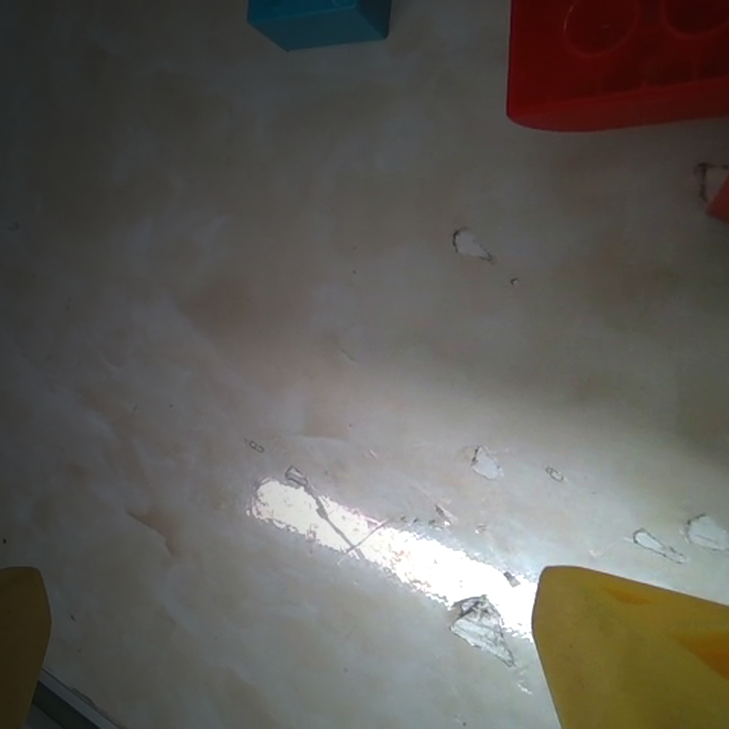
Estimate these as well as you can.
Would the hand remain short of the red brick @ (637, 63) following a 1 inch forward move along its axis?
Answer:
Yep.
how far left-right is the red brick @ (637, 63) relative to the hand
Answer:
Right by 2.5 inches.
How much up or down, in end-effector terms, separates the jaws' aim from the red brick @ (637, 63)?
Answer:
Up by 3.0 inches.
